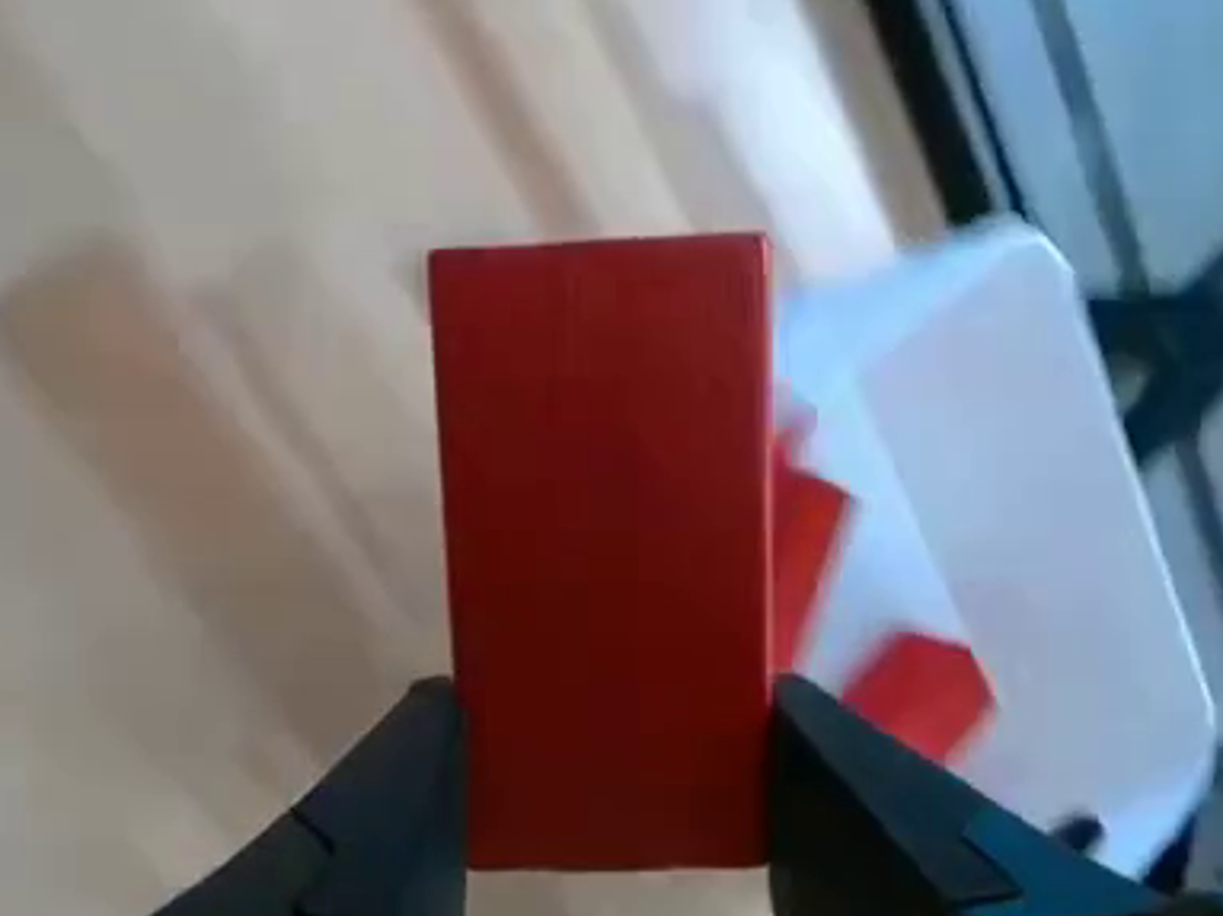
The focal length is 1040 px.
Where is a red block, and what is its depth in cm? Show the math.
Location: (601, 336)
Edges: (598, 243), (613, 865)
Apparent size = sqrt((613 - 598)^2 + (865 - 243)^2) = 622 px
True size ≈ 5.7 cm
Depth = focal length * true size / apparent size = 1040 * 5.7 / 622 = 9.5 cm
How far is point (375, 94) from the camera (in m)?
0.261
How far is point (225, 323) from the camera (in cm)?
25.0
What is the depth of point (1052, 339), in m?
0.277
